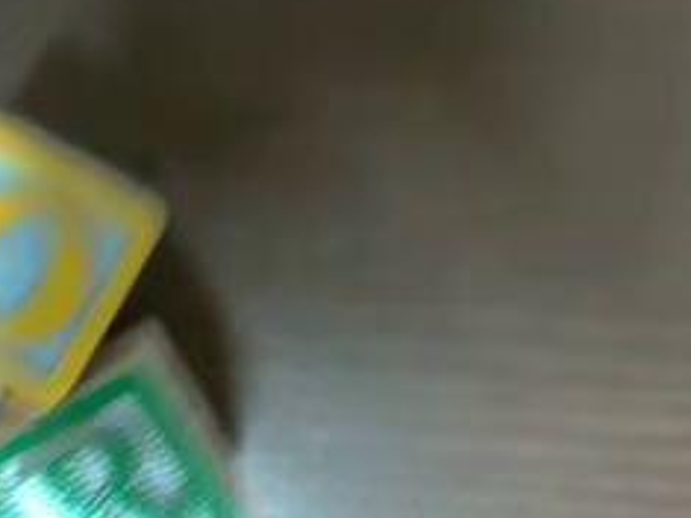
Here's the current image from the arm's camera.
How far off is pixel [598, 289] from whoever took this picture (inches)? 6.5 in
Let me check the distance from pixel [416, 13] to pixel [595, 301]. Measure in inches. 2.2 in
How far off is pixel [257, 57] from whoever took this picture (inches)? 5.9 in
